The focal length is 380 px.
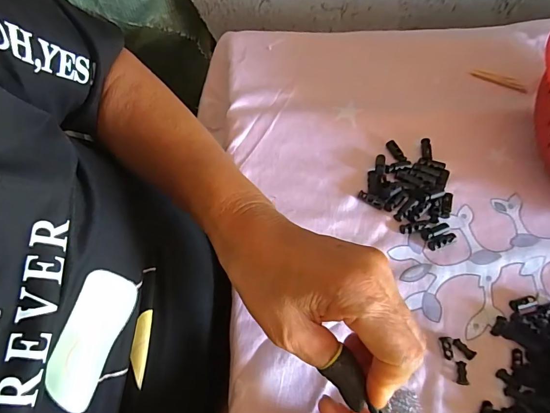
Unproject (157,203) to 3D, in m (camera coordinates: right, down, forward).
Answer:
(-0.091, -0.002, 0.281)

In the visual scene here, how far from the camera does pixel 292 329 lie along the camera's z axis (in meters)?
0.209

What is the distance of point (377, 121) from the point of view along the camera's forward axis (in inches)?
16.32

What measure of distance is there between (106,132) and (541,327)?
376mm

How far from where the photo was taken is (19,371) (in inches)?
6.55

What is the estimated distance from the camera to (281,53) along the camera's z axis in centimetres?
45.2

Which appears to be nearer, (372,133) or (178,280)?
(178,280)

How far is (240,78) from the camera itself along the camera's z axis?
1.382 feet

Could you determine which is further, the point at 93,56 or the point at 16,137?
the point at 93,56

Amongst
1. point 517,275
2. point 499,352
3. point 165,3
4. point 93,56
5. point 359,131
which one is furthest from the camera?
point 165,3

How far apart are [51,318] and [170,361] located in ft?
0.344

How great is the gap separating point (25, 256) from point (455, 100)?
0.442 metres

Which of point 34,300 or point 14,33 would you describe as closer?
point 34,300

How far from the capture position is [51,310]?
17.9 cm

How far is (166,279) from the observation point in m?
0.271

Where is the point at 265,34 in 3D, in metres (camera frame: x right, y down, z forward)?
(-0.014, -0.205, 0.465)

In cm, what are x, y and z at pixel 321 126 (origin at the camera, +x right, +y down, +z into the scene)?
(4.6, -8.2, 40.3)

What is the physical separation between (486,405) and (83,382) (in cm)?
28.4

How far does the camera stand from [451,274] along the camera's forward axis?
34.5cm

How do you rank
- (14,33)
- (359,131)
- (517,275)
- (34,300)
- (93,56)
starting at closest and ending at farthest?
(34,300) → (14,33) → (93,56) → (517,275) → (359,131)

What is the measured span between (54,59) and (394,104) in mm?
332

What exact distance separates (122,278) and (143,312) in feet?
0.117

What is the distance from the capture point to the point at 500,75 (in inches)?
18.35
